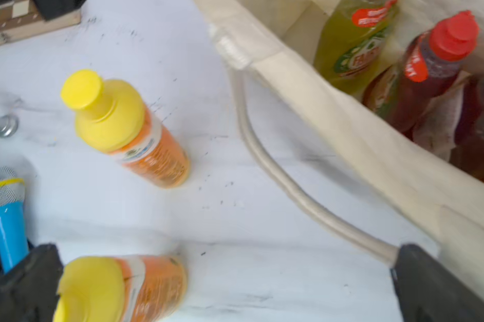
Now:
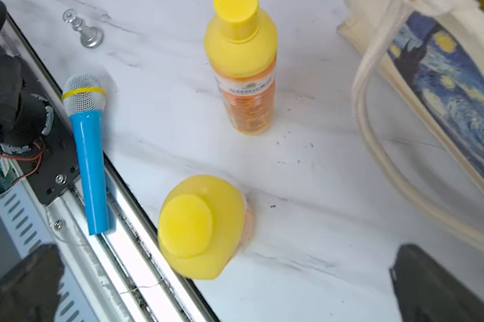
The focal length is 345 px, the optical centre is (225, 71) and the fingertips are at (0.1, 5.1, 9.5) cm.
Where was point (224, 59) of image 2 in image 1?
[93, 138]
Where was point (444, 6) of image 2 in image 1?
[244, 61]
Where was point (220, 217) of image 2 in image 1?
[89, 296]
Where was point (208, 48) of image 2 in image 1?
[79, 131]
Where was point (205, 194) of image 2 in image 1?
[70, 280]
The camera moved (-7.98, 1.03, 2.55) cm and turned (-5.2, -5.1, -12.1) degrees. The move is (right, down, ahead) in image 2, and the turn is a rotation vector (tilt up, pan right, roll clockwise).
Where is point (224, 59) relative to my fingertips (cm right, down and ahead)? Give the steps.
Match in image 1: (93, 138)
Lens distortion: small
Without the rotation = (93, 138) rotated by (5.2, 5.1, 12.1) degrees = (121, 80)
Disparity in x = 121 - 224 = -103 px
Pixels from centre = 121 - 225 = -104 px
Depth = (focal length * move right - pixels from centre * move ahead) / disparity = (345 * (-7.98) - (-104) * 2.55) / (-103) = (-2753.1 - (-265.2)) / (-103) = -2487.9 / (-103) = 24.2 cm
Right of the camera = (x - centre x) * depth / focal length = (224 - 225) * 24.2 / 345 = -0.1 cm
Down from the camera = (y - centre y) * depth / focal length = (59 - 71) * 24.2 / 345 = -0.8 cm
From the fingertips = (right, down, depth) - fingertips = (-0.1, -0.8, 24.2) - (0.1, 5.1, 9.5) = (-0.2, -5.9, 14.7) cm
Would closing now pinch that exact spot? no
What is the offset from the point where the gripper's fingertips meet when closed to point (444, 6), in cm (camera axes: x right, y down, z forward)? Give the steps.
Match in image 1: (244, 61)
Lens distortion: small
Without the rotation = (244, 61) rotated by (5.2, 5.1, 12.1) degrees = (280, 37)
Disparity in x = 280 - 444 = -164 px
Pixels from centre = 280 - 225 = 55 px
Depth = (focal length * move right - pixels from centre * move ahead) / disparity = (345 * (-7.98) - 55 * 2.55) / (-164) = (-2753.1 - 140.25) / (-164) = -2893.35 / (-164) = 17.6 cm
Right of the camera ~ 11.2 cm
Down from the camera ~ -3.1 cm
From the fingertips = (right, down, depth) - fingertips = (11.2, -3.1, 17.6) - (0.1, 5.1, 9.5) = (11.1, -8.2, 8.1) cm
Would closing now pinch that exact spot? no
